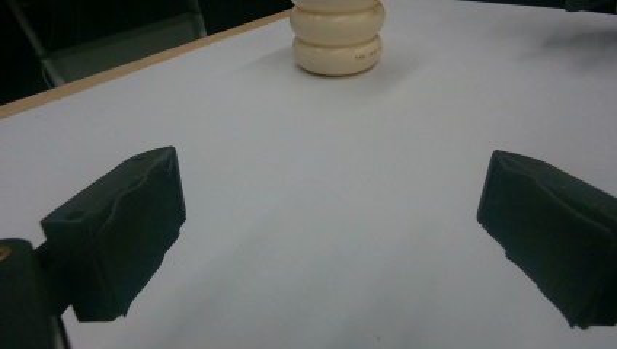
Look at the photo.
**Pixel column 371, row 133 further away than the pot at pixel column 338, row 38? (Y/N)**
N

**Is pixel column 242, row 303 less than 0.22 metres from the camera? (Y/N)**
Y

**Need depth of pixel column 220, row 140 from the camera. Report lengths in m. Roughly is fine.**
0.27 metres or so.

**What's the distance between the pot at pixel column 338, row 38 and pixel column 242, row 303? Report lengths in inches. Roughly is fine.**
10 inches

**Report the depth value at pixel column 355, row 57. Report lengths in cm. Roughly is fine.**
33 centimetres from the camera.

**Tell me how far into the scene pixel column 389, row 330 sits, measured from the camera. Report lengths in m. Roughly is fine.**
0.14 metres, roughly.

